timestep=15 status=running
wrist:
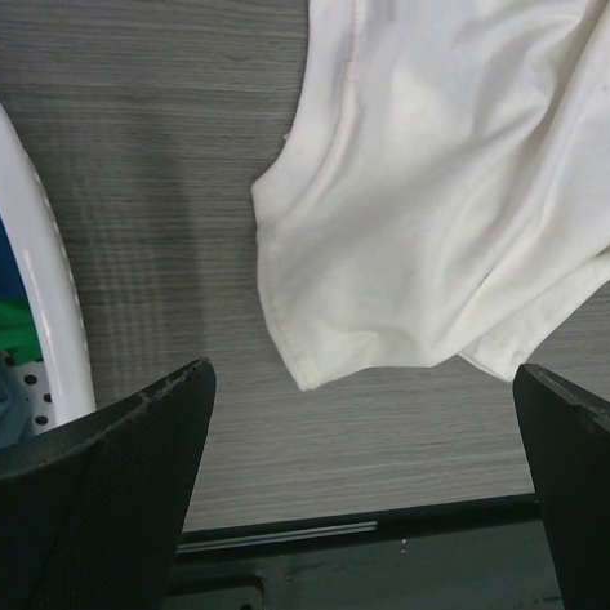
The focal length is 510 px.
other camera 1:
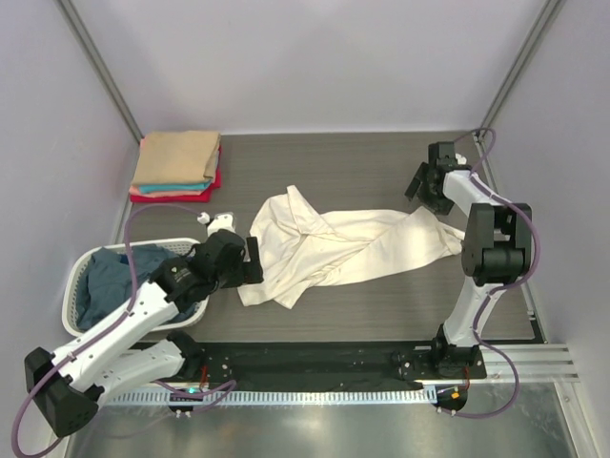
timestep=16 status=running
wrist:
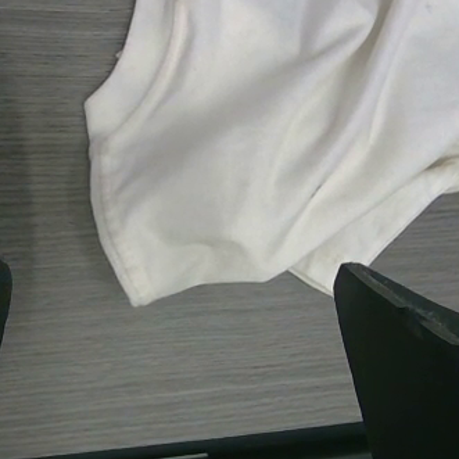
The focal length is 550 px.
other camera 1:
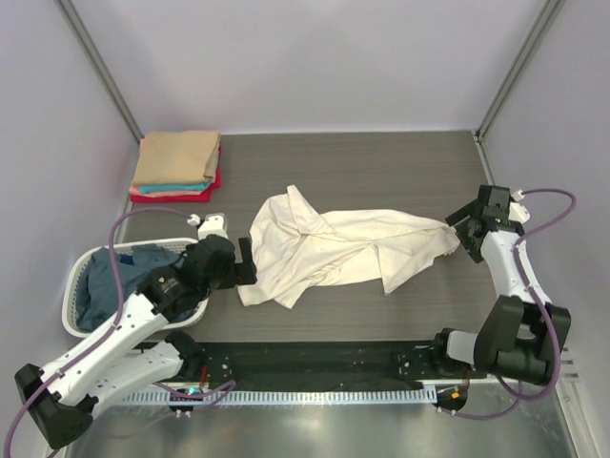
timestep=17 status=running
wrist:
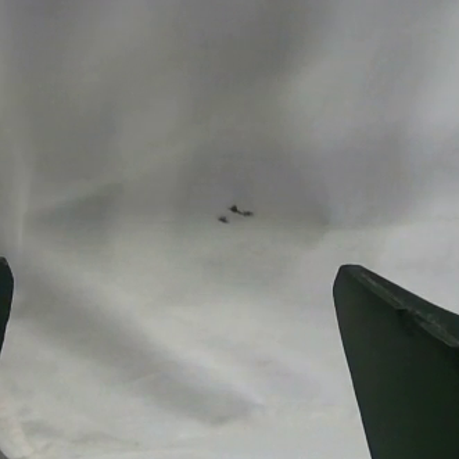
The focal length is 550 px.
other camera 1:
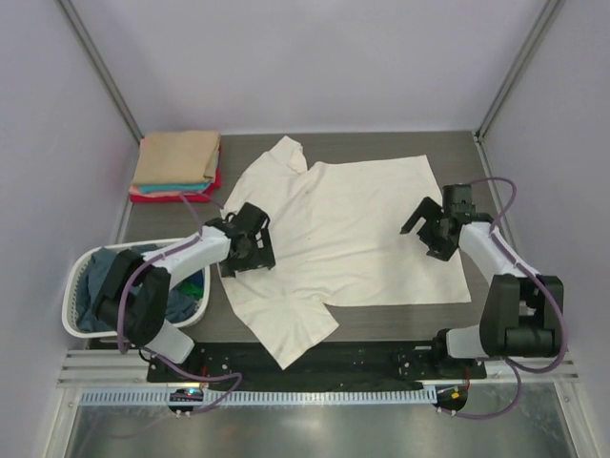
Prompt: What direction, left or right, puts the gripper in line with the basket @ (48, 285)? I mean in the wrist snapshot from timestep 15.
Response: Left

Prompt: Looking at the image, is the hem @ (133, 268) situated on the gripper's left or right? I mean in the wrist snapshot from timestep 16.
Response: Left

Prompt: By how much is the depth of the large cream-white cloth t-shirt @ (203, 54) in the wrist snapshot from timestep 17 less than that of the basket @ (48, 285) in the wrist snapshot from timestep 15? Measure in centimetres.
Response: 2.9 cm

